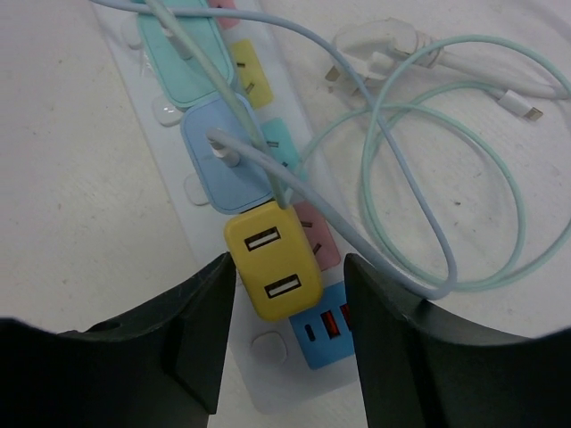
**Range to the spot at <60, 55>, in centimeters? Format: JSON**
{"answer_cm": 20.3}

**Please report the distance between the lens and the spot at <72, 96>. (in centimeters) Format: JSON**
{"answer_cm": 20.2}

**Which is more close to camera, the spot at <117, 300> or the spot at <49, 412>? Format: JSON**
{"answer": "spot at <49, 412>"}

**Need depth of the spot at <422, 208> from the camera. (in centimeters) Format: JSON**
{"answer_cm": 19.5}

